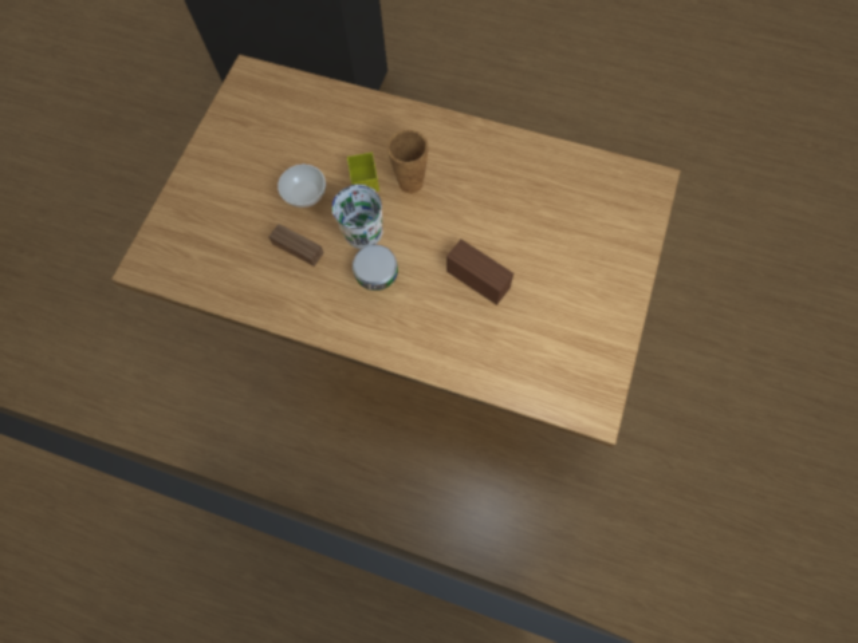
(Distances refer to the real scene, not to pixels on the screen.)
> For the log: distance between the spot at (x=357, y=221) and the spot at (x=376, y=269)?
13.2cm.
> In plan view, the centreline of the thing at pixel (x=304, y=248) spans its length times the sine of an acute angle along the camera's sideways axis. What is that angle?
56°.
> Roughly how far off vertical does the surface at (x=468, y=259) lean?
89°.
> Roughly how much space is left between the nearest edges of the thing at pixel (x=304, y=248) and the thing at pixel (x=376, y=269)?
6.9cm.
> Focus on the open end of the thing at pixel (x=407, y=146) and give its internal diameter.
6.8cm.
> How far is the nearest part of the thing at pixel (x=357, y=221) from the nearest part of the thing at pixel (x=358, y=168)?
4.3cm.
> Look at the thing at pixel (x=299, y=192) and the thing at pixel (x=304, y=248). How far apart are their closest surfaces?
4.7cm.
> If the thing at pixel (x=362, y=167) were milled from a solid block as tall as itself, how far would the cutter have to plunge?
4.2cm.
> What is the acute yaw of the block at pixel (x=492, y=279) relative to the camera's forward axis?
49°.
